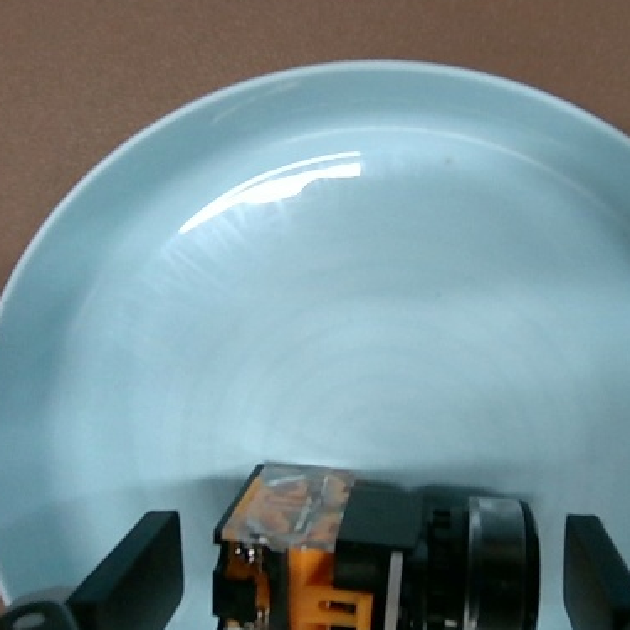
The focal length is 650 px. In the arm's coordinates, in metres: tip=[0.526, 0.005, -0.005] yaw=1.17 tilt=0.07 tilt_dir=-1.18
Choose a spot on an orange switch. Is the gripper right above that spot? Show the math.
Orange switch: pixel (375, 590)
Spot straight below the gripper: (372, 550)
Offset right in the image ≈ 0.005 m
Offset up in the image ≈ 0.010 m (as if seen from straight overhead; perspective puts the point's pixel below the landing spot)
Image right, in the arm's axes = (cos(yaw), sin(yaw)) = (cos(1.17), sin(1.17)) = (0.390, 0.921)
Image up, in the arm's axes = (-sin(yaw), cos(yaw)) = (-0.921, 0.390)
Move = offset right × image right + offset up × image up = 0.005 × (0.390, 0.921) + 0.010 × (-0.921, 0.390) = (-0.007, 0.009) m
Goal = tip + move = (0.526, 0.005) + (-0.007, 0.009) = (0.519, 0.014) m
Length of the move = √((-0.007)² + 0.009²) = 0.011 m
Lined up (within 0.02 m)? 0.011 < 0.02, so yes
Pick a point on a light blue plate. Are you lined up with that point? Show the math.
Light blue plate: pixel (375, 266)
Spot straight below the gripper: (372, 550)
Offset right in the image ≈ 0.003 m
Offset up in the image ≈ 0.072 m
Image right, in the arm's axes = (cos(yaw), sin(yaw)) = (cos(1.17), sin(1.17)) = (0.390, 0.921)
Image up, in the arm's axes = (-sin(yaw), cos(yaw)) = (-0.921, 0.390)
Move = offset right × image right + offset up × image up = 0.003 × (0.390, 0.921) + 0.072 × (-0.921, 0.390) = (-0.065, 0.031) m
Goal = tip + move = (0.526, 0.005) + (-0.065, 0.031) = (0.461, 0.036) m
Length of the move = √((-0.065)² + 0.031²) = 0.072 m
Lined up (within 0.02 m)? 0.072 ≥ 0.02, so no
